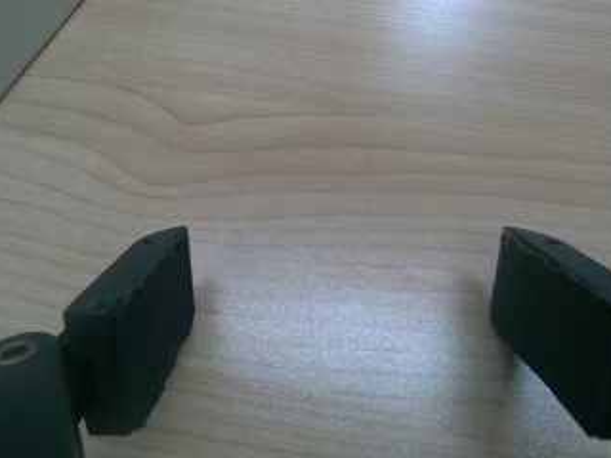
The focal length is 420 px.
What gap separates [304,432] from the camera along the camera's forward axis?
0.093 metres

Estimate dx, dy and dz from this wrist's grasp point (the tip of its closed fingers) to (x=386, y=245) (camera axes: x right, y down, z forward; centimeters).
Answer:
(1.3, -0.2, 0.3)

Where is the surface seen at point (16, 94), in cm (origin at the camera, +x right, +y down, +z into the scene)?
(-10.1, -4.7, 14.4)

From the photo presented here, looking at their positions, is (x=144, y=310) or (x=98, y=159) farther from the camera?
(x=98, y=159)

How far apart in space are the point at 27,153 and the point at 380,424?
0.429 feet

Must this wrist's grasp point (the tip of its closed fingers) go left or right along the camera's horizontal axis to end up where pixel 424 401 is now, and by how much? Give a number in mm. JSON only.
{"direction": "right", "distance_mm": 19}

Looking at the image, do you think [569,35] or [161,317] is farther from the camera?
[569,35]

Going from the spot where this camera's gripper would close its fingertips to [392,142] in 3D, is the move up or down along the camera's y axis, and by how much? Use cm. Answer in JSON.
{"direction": "up", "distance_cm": 3.4}

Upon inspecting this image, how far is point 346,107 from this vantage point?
14.0cm

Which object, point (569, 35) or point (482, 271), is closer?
point (482, 271)

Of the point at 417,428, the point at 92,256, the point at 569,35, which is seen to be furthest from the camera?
the point at 569,35

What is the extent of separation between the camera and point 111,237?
11.7 centimetres

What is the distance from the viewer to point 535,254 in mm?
77

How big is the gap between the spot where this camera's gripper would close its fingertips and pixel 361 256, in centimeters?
0.7

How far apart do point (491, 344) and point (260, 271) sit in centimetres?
6.1

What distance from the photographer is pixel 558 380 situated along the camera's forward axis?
7.2 cm

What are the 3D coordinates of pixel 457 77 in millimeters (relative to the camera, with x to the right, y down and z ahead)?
(54, -54, 146)

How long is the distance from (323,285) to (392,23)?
0.111 metres

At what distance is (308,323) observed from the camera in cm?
10.5

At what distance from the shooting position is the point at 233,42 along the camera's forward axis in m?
0.156

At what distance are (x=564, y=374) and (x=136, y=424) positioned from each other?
0.072 meters

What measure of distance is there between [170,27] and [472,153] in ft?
0.400

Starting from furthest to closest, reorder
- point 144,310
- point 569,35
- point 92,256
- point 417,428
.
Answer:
point 569,35
point 92,256
point 417,428
point 144,310

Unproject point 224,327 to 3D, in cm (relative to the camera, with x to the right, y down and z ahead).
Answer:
(-2.0, 2.5, 10.5)

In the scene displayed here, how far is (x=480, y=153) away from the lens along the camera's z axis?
13.0cm

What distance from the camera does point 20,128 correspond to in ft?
0.446
